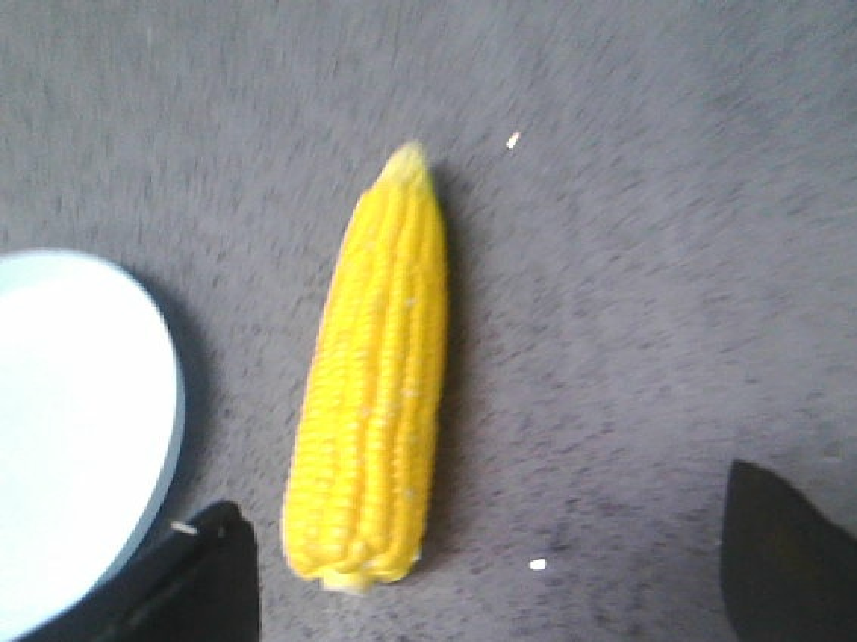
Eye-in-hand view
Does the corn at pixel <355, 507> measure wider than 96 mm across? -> nope
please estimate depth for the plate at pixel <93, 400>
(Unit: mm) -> I'd estimate 331 mm.
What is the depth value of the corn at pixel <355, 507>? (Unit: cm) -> Its depth is about 23.7 cm.
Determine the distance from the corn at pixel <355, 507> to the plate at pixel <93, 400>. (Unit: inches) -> 6.4 in
